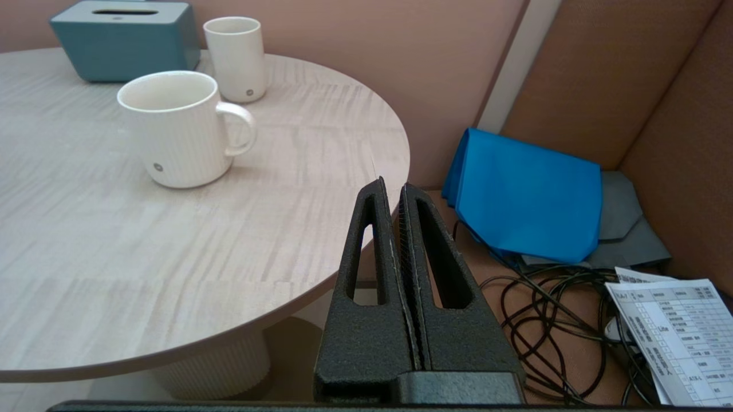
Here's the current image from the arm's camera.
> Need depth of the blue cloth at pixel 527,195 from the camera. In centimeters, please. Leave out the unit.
73
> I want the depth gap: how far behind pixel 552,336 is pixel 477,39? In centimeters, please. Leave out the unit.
10
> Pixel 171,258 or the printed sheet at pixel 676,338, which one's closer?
pixel 171,258
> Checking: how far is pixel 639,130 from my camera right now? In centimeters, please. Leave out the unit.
77
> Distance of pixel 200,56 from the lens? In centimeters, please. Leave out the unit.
65
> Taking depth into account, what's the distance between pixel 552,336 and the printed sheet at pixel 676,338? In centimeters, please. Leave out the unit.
17
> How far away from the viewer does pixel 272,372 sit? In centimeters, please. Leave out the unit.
66
